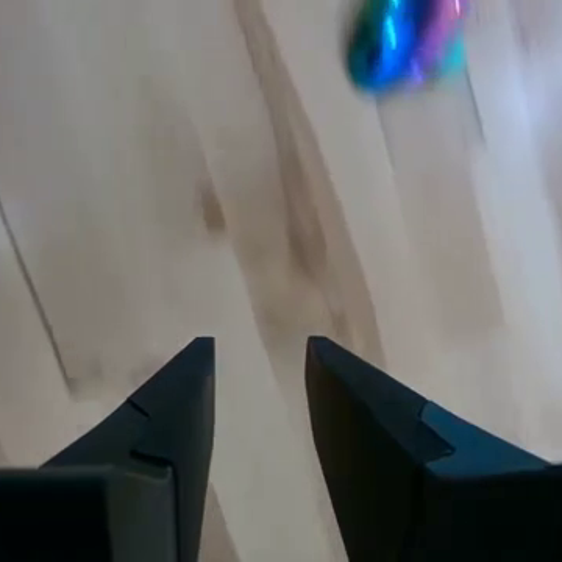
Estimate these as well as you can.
Query: Do you know how far the fingertips are from the rainbow spoon bowl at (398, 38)? Report lengths in cm.
Result: 18.8
